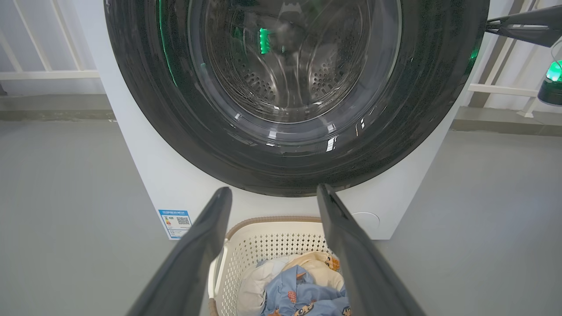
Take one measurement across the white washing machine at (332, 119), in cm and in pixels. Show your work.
Physical span ≈ 56.9 cm
Endpoints: (117, 119), (452, 119)
Span in the image = 452 − 117 = 335 px
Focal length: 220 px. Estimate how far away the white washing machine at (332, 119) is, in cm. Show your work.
Distance = focal length × physical span / span in the image = 220 × 56.9 / 335 = 37.4 cm
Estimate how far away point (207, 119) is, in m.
0.347
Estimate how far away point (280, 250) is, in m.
0.510
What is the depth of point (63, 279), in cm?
46.9
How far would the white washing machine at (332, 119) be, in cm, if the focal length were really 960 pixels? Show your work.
Distance = focal length × physical span / span in the image = 960 × 56.9 / 335 = 163.1 cm
